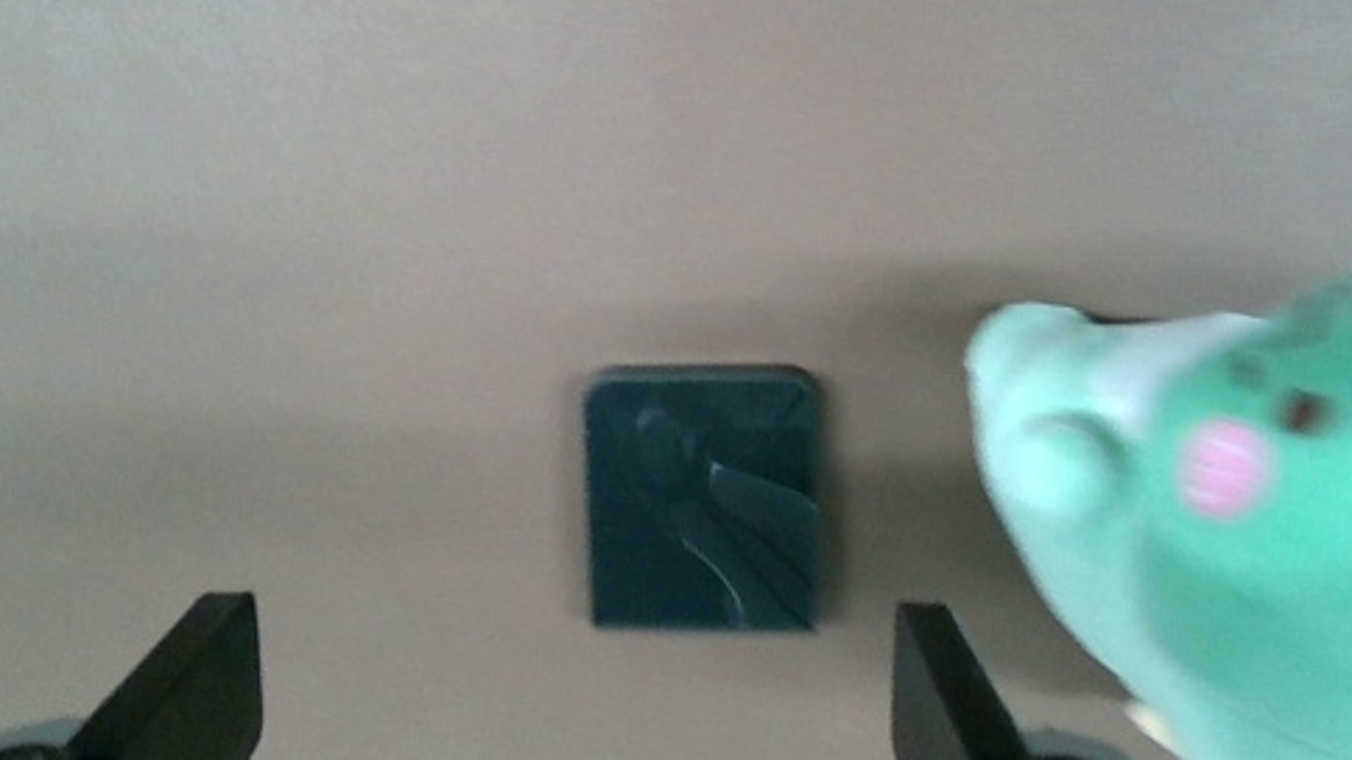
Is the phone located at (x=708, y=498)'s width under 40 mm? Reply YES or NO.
NO.
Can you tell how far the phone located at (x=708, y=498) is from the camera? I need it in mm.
343 mm.
